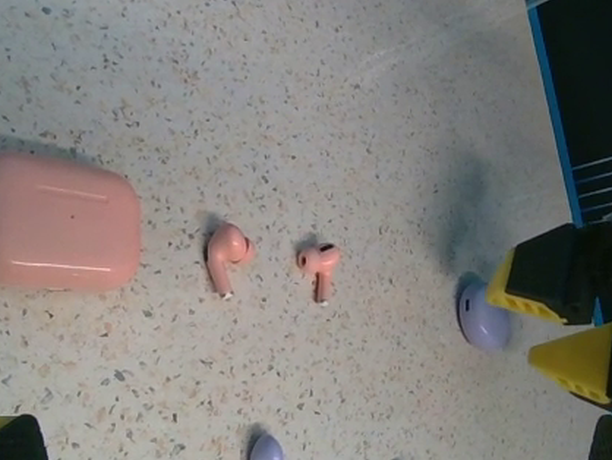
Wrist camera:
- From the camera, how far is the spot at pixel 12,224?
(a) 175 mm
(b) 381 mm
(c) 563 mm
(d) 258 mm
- a
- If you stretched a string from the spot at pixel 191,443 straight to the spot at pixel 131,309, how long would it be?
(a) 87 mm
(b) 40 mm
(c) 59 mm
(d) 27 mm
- c
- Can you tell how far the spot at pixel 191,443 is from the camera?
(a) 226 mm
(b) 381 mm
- a
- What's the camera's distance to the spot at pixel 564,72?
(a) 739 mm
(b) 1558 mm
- a
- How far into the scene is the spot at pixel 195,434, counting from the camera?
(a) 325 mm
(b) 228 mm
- b
